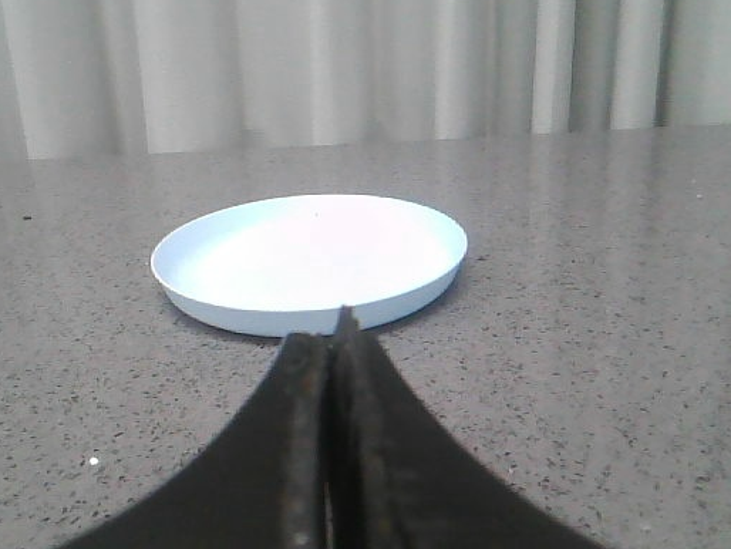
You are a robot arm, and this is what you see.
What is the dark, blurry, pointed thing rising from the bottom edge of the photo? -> It appears to be the gripper of the robot or hand-held tool carrying the camera.
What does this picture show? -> A shallow, pale dish sits on a speckled grey-brown surface in front of a pale, vertically ridged backdrop, with a dark, blurry pointed gripper at the bottom.
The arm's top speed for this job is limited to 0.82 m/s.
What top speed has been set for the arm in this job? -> The arm's top speed is set to 0.82 m/s.
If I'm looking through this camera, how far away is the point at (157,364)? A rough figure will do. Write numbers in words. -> thirty-three centimetres
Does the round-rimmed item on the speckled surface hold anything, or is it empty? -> It is empty.
